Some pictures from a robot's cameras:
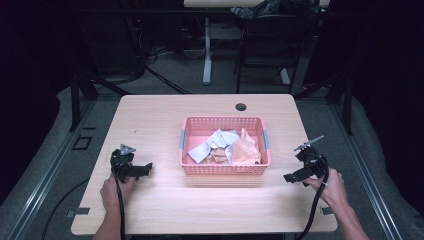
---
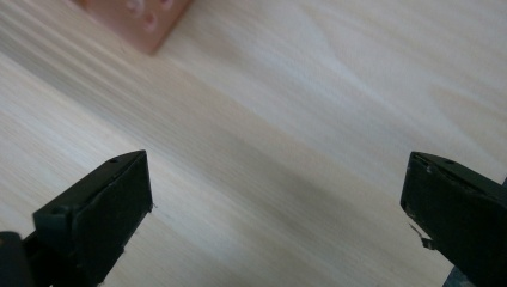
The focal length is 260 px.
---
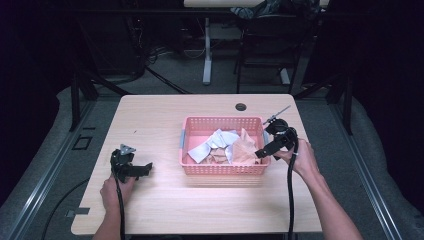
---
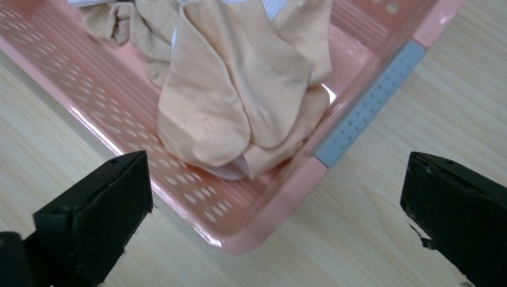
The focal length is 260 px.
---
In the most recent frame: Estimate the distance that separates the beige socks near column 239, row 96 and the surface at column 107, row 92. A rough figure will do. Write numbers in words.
Eleven centimetres.

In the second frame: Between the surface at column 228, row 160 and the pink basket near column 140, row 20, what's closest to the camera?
The pink basket near column 140, row 20.

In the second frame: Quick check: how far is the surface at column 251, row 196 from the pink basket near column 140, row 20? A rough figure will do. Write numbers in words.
Eleven centimetres.

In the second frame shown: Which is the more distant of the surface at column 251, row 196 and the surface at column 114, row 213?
The surface at column 251, row 196.

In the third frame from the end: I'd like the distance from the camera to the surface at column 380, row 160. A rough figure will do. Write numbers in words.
Fourteen centimetres.

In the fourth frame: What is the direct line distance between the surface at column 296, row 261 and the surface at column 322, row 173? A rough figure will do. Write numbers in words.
Eleven centimetres.

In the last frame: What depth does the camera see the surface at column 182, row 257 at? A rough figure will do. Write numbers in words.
Twenty-one centimetres.

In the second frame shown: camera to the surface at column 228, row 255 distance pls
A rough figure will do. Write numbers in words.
Fourteen centimetres.

